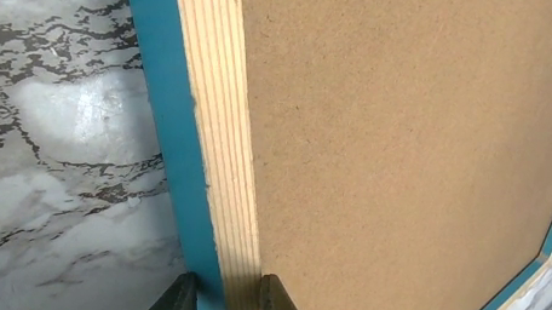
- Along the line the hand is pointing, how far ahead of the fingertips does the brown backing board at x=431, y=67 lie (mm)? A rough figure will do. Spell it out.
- Seventy-nine millimetres
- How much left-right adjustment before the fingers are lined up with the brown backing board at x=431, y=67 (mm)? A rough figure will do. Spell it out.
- Right: seventy-six millimetres
